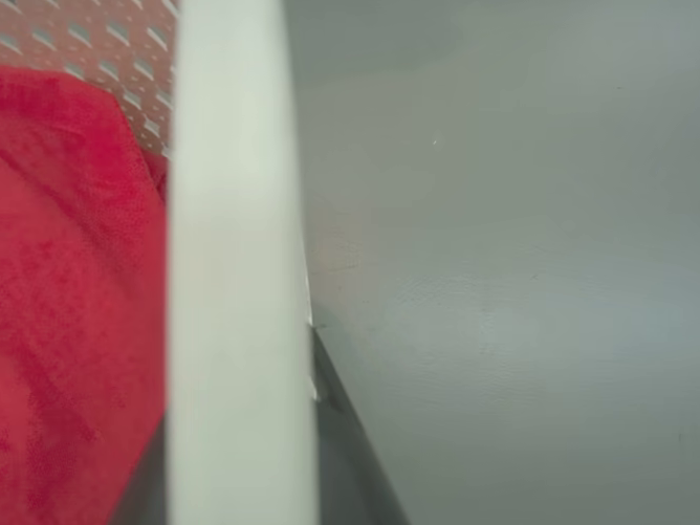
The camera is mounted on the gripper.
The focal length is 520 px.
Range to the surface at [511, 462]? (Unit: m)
That's 0.339 m.

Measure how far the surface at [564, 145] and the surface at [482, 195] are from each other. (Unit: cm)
roughly 6.4 cm

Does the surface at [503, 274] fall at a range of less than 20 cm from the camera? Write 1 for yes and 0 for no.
0

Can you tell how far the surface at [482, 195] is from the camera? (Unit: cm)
Close to 38.6 cm.

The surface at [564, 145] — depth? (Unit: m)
It's about 0.389 m away.

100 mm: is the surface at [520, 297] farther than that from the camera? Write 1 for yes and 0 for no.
1

